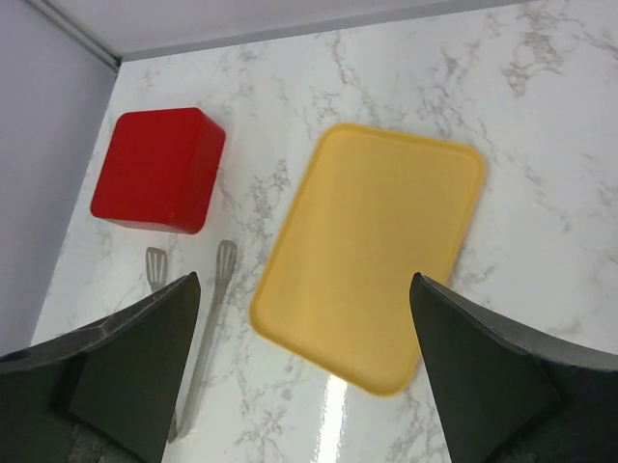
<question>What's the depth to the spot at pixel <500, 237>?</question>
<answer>Maybe 41.5 centimeters.</answer>
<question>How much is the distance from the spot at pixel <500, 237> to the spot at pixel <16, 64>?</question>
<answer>approx 83.4 centimeters</answer>
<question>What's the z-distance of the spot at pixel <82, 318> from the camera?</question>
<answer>Maybe 63.0 centimeters.</answer>
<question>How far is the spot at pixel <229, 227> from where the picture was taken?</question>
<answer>I'd estimate 56.2 centimeters.</answer>
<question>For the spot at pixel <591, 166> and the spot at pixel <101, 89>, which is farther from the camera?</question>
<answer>Farther: the spot at pixel <101, 89></answer>
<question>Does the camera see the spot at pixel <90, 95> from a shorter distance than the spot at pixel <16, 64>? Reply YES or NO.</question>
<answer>NO.</answer>
